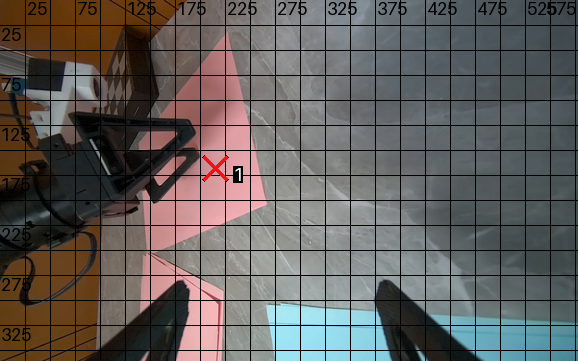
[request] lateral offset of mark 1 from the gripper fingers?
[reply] 86 millimeters to the left
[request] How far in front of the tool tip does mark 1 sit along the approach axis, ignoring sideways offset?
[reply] around 170 millimeters
